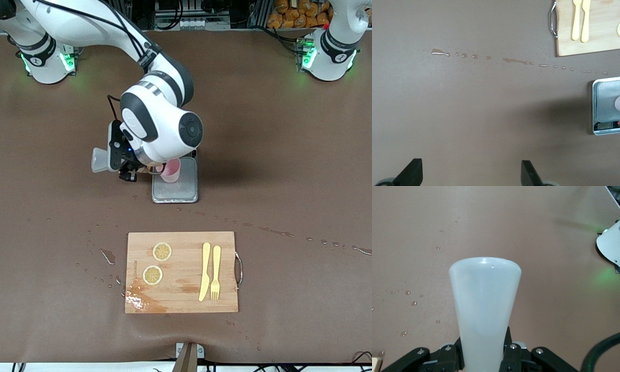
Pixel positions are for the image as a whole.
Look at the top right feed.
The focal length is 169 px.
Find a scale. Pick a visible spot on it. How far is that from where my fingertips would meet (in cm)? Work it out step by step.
Where the fingertips would meet: pixel (472, 169), depth ≈ 16.4 cm
Scale: pixel (605, 104), depth ≈ 57.3 cm
Forward = object depth - fingertip depth = 57.3 - 16.4 = 40.9 cm
Right of the fingertips ≈ 43.5 cm
Down from the fingertips ≈ -6.8 cm
Distance = √(forward² + right² + down²) = √(40.9² + 43.5² + (-6.8)²) = 60.1 cm
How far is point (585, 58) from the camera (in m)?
0.58
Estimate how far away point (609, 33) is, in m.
0.55
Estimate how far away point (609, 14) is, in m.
0.54
